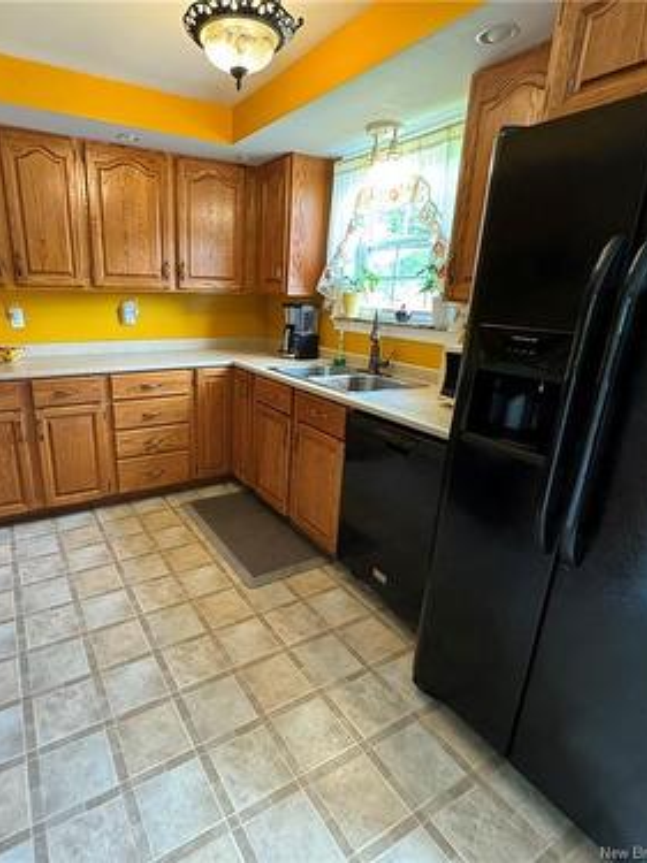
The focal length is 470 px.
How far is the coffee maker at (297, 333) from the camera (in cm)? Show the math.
Edge pixels: (299, 301), (299, 359)
True size ≈ 40.5 cm
Size in the image = 359 − 301 = 58 px
Distance = focal length × true size ÷ size in the image = 470 × 40.5 ÷ 58 = 328.2 cm
